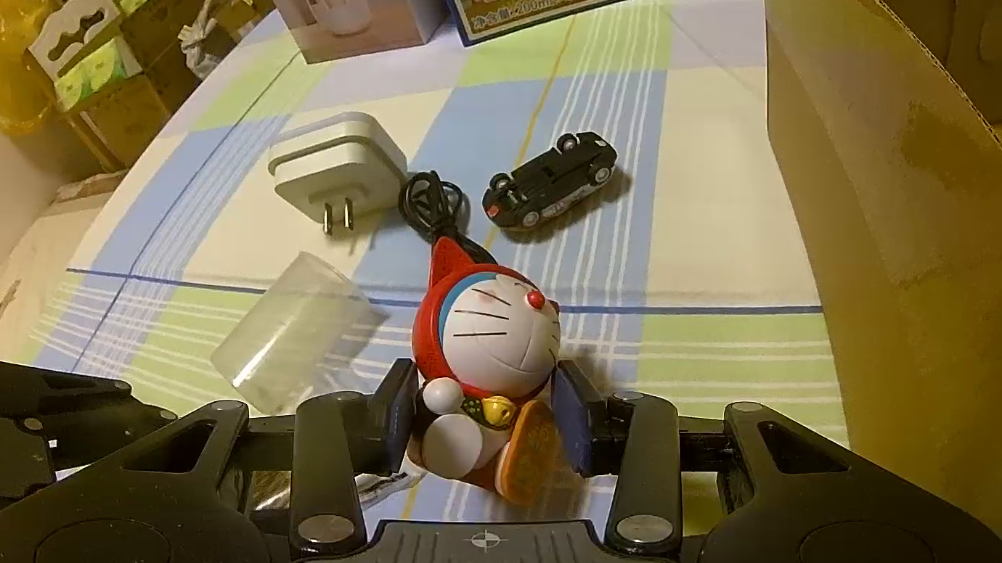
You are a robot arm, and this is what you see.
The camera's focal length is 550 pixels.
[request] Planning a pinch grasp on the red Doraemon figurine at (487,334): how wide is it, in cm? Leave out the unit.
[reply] 3
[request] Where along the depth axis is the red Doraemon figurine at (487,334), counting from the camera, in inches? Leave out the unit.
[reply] 5
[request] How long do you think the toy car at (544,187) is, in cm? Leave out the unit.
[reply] 7
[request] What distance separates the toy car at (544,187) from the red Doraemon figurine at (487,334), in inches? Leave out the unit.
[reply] 5
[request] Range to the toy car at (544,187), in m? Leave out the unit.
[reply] 0.25
